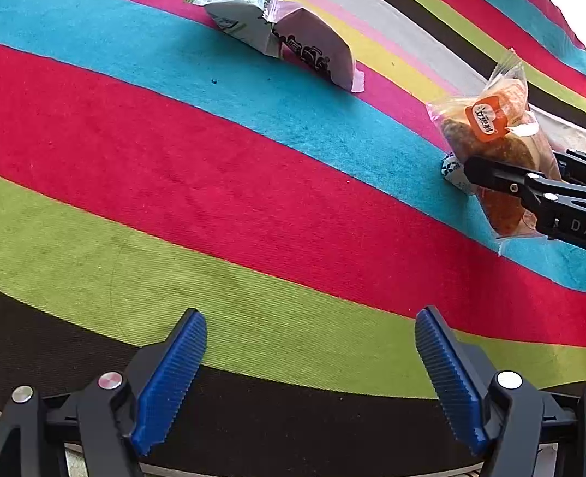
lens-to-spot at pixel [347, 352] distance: 14.8 cm.
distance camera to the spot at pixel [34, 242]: 10.3 cm.
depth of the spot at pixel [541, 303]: 24.8 cm.
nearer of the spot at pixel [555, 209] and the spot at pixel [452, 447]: The spot at pixel [555, 209].
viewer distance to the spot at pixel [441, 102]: 19.2 cm.
